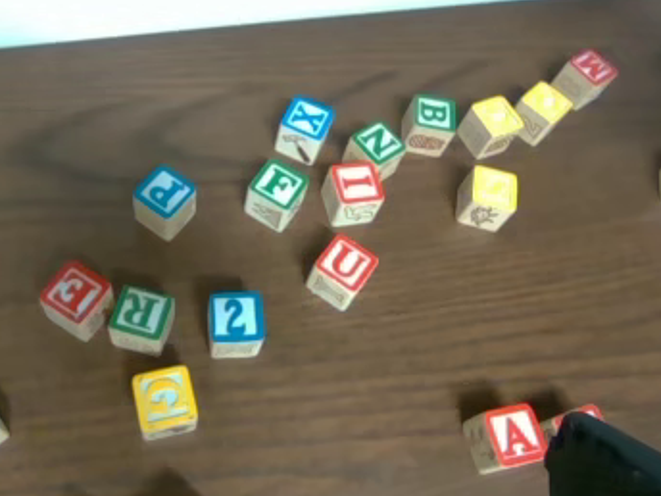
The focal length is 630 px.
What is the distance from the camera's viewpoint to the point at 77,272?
34.1 centimetres

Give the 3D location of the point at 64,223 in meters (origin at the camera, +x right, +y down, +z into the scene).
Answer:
(-0.173, -0.015, 0.385)

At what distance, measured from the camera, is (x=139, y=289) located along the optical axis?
13.65 inches

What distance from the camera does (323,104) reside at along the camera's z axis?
43.4 centimetres

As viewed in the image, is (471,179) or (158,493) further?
(471,179)

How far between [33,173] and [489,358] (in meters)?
0.320

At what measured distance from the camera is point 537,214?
47.0 cm

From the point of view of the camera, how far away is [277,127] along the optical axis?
457 mm

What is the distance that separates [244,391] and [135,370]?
0.214 feet

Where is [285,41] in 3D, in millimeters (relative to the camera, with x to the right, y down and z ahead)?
(-37, -166, 497)

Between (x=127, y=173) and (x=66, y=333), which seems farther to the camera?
(x=127, y=173)

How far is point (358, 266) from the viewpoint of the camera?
38.5 centimetres

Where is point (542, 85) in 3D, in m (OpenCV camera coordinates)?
(0.156, -0.122, 0.487)

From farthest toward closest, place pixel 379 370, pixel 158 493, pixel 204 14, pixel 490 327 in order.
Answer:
pixel 204 14
pixel 490 327
pixel 379 370
pixel 158 493

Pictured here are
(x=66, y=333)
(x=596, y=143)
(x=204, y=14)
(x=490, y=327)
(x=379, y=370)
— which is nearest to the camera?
(x=66, y=333)

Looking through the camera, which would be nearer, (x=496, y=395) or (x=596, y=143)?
(x=496, y=395)

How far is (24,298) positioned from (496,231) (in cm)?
31.8

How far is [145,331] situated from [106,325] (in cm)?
3.9

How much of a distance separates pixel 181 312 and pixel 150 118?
5.92 inches

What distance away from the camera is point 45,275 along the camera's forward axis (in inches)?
14.47

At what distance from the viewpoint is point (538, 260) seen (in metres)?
0.452

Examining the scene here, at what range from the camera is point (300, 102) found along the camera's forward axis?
431 millimetres

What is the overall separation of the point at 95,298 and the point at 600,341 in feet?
1.055
